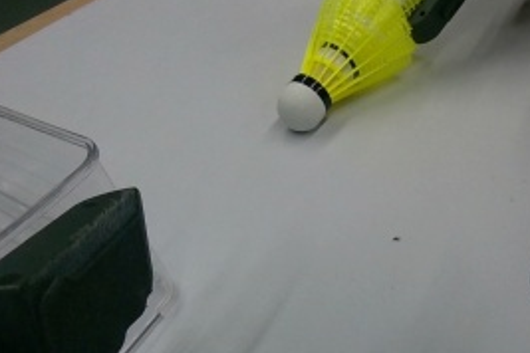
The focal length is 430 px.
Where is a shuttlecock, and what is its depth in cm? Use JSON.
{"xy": [360, 50], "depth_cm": 23.4}
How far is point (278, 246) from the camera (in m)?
0.194
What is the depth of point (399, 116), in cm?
24.6
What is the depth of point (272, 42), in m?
0.323
